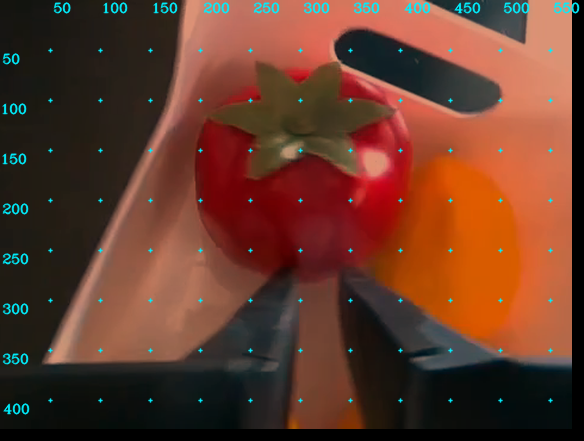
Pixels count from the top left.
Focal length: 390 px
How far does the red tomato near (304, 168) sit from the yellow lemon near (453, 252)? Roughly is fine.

6 cm.

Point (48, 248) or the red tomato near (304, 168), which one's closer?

The red tomato near (304, 168).

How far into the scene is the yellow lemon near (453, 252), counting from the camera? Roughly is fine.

13 cm.

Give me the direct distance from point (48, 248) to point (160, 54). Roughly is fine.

10 cm.

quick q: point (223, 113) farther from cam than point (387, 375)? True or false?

True.

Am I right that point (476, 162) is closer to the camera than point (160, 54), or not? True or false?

True.

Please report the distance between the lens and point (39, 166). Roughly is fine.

15 cm.

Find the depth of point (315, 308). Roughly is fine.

15 cm.

